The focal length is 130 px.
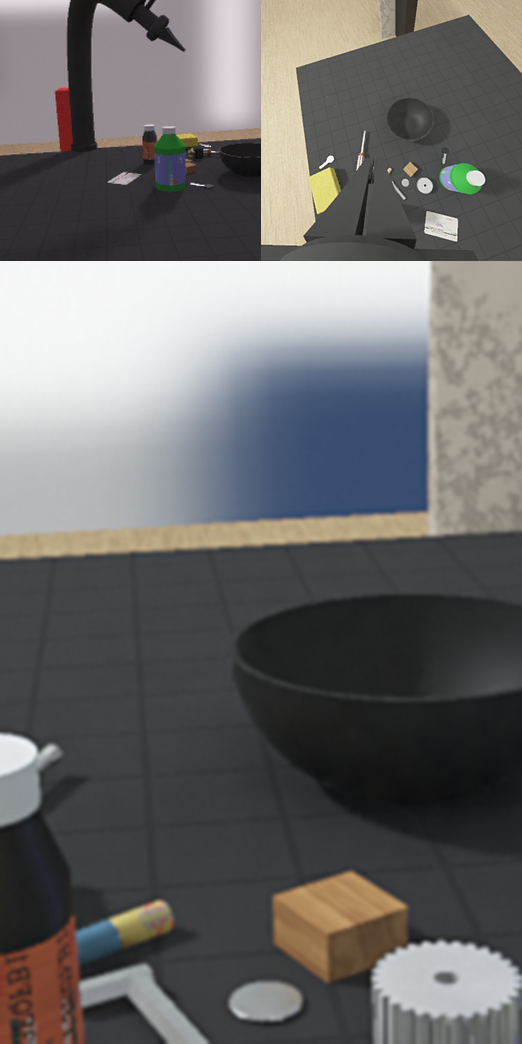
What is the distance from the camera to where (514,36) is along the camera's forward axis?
178.2 cm

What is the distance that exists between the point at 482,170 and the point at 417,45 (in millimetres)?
561

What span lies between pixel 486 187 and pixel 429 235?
0.713 ft

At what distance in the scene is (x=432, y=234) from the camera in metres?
0.372

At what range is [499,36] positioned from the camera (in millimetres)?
1786

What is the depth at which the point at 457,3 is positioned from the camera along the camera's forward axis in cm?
203.9

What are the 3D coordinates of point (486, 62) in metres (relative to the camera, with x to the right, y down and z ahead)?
(0.388, -0.276, 0.569)

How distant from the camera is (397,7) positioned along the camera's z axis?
4.938 ft

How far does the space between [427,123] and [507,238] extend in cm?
36.7

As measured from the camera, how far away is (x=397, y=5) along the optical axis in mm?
1488

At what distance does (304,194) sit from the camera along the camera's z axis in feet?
3.900

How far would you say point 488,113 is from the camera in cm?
49.2

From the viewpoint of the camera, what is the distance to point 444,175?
38.4cm

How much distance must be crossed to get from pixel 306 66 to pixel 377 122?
0.438 meters

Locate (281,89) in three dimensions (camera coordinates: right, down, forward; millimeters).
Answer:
(-1364, -507, 1594)

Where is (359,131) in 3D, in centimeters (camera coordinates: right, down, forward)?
(-11.6, 0.4, 47.8)
